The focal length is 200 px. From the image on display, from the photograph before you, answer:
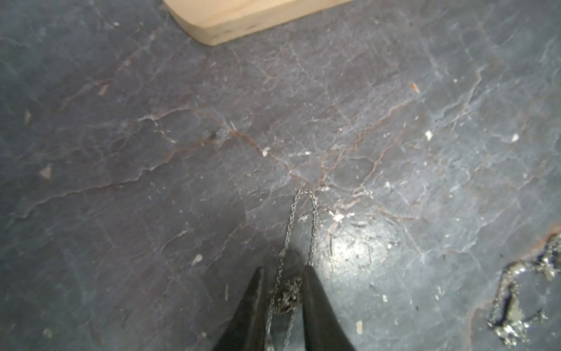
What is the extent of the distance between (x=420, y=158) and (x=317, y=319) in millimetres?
91

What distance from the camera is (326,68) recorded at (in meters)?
0.100

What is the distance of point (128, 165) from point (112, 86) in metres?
0.034

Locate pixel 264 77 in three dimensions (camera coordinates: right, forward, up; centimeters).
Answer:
(-0.9, 9.7, 4.3)

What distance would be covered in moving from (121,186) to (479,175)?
0.185m

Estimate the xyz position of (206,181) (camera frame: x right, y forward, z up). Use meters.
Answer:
(-0.037, 0.094, -0.005)

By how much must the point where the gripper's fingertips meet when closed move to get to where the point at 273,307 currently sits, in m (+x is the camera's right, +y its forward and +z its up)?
(-0.005, 0.002, -0.013)

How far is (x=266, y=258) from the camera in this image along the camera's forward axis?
0.319 ft

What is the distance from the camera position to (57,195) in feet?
0.290

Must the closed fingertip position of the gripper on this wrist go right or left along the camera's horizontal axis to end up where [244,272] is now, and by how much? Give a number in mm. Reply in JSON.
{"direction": "left", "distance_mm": 19}

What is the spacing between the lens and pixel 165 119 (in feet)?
0.303

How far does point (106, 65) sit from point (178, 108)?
0.118 feet

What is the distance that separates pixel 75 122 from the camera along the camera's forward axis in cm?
8.9

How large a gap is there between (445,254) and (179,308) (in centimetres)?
14.0

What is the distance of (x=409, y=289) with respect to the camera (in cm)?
10.5

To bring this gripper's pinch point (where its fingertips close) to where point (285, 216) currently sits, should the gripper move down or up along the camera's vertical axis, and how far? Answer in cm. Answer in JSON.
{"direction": "up", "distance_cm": 2.9}

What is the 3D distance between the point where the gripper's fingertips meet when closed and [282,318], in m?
0.019

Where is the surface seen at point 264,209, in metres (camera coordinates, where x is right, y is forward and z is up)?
(-0.009, 0.097, -0.018)

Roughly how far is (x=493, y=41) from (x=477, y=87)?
27 mm

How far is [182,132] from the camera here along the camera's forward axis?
0.306 ft

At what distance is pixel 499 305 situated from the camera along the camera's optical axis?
11.0cm

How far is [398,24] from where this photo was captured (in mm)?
104
